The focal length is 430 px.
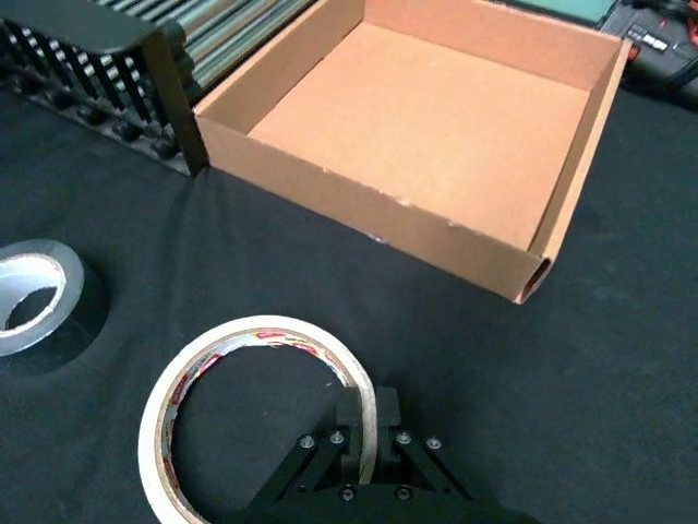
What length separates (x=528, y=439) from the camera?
179 millimetres

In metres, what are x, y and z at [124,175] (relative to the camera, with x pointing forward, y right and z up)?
(0.260, -0.138, 0.057)

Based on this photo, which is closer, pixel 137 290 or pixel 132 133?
pixel 137 290

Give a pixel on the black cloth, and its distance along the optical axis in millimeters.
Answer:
[611, 317], 210 millimeters

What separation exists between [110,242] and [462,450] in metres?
0.206

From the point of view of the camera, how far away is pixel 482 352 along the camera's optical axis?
0.200m

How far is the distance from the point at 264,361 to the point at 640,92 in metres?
0.319

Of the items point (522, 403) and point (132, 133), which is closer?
point (522, 403)

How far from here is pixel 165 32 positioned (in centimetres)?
20.0

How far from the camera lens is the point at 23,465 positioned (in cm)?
17.2

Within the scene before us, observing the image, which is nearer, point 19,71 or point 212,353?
point 212,353

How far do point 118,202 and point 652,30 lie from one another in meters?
0.359

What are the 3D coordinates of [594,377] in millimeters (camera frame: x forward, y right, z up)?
(194, 110, -49)

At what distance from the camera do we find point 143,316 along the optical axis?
0.684 ft

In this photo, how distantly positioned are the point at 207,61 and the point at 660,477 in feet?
0.955

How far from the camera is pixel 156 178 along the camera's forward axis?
25.9cm

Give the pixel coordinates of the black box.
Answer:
(131, 82)

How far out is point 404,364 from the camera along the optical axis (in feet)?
0.644

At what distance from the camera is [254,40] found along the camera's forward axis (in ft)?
0.854
